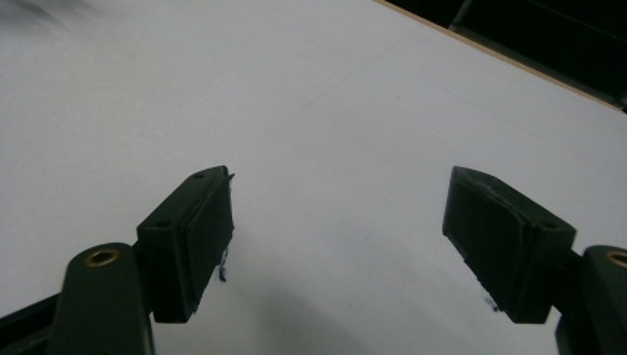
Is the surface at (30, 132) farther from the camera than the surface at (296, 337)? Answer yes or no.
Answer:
yes
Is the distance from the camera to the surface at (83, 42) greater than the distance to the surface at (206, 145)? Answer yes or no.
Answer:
yes
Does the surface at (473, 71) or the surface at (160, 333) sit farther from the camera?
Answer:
surface at (473, 71)
